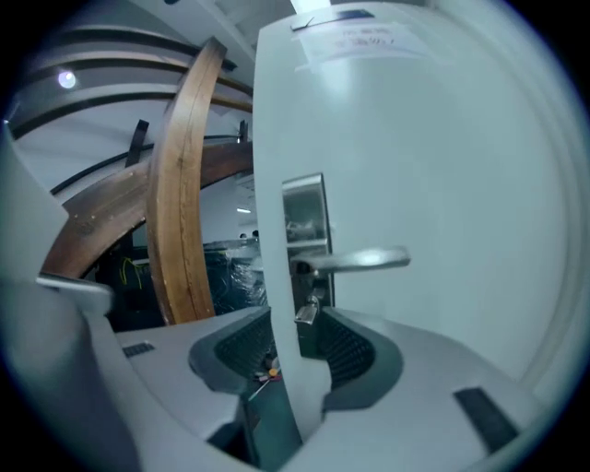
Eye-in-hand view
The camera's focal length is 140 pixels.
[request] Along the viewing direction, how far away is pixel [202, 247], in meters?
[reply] approx. 0.42 meters
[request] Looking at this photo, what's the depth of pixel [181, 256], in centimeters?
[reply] approx. 35 centimeters
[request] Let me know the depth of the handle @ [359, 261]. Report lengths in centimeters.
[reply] approx. 12 centimeters
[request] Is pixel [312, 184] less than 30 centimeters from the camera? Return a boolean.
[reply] true
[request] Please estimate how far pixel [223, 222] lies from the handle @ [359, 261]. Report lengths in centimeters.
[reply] approx. 269 centimeters
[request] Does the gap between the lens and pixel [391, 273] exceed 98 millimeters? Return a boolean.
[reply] true
